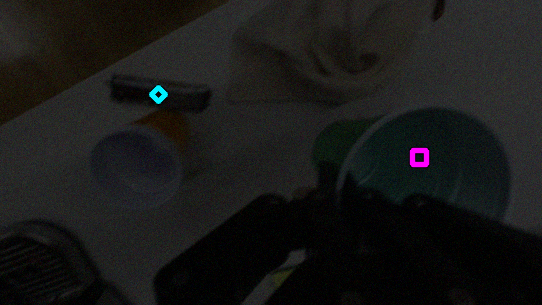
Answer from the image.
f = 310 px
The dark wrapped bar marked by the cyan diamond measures 0.04 m across.
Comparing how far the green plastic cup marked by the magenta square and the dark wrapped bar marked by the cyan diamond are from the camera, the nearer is the green plastic cup.
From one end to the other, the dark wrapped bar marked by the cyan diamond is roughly 0.12 m.
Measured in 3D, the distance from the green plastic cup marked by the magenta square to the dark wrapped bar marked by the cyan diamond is 0.32 m.
